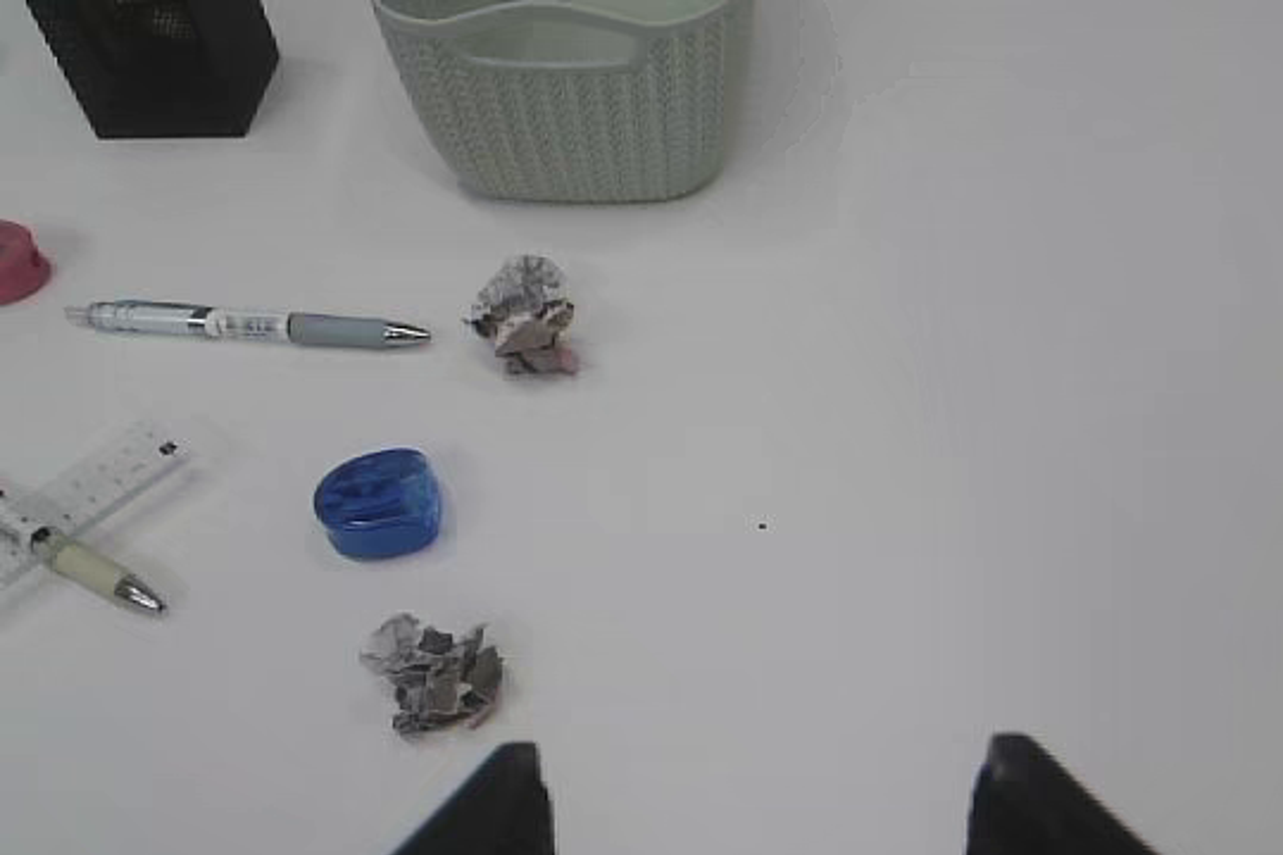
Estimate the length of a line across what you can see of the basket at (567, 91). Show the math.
True span ~ 13.4 cm
Edge pixels: (410, 102), (734, 102)
Apparent span = 734 - 410 = 324 px
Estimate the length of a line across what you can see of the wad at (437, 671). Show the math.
True span ~ 3.8 cm
Edge pixels: (410, 615), (462, 722)
Apparent span = sqrt((462 - 410)**2 + (722 - 615)**2) = 119 px
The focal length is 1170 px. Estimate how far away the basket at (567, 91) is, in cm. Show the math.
Distance = focal length * true span / apparent span = 1170 * 13.4 / 324 = 48.4 cm
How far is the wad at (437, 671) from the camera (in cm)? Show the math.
Distance = focal length * true span / apparent span = 1170 * 3.8 / 119 = 37.4 cm
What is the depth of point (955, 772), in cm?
36.3
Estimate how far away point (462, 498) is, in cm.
42.9
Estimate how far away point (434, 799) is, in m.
0.359
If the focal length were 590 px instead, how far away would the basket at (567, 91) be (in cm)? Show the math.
Distance = focal length * true span / apparent span = 590 * 13.4 / 324 = 24.4 cm
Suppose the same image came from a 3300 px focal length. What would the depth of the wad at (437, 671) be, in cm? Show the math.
Distance = focal length * true span / apparent span = 3300 * 3.8 / 119 = 105.4 cm
